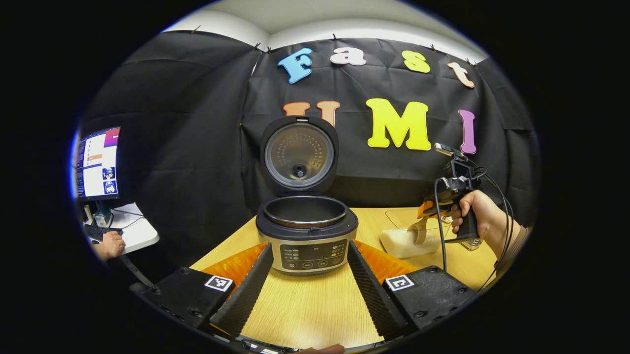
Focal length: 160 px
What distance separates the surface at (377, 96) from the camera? around 621 mm
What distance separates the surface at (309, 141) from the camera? around 402 mm
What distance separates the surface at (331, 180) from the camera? around 437 mm
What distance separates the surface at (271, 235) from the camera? around 225 mm
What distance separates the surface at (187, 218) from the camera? around 572 mm
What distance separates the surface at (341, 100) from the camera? around 687 mm
